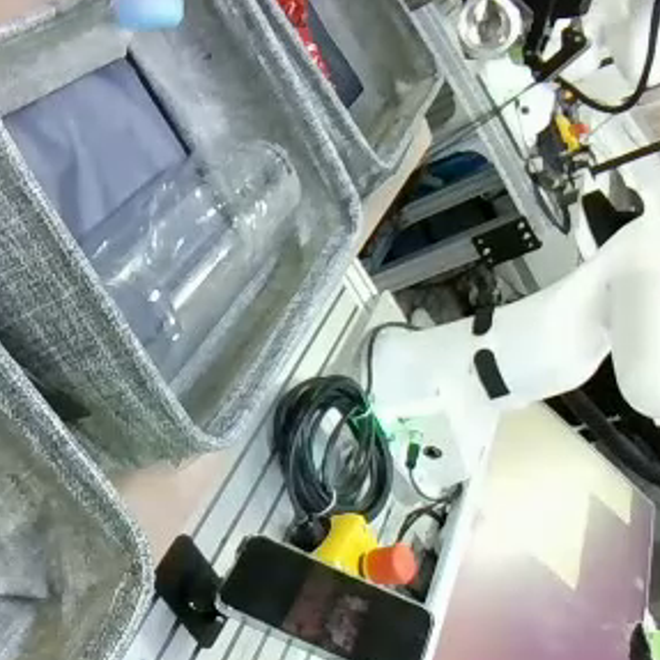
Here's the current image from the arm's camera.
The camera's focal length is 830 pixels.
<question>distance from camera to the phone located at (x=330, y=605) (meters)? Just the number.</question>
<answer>0.620</answer>
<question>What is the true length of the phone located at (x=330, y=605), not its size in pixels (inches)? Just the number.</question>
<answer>6.4</answer>
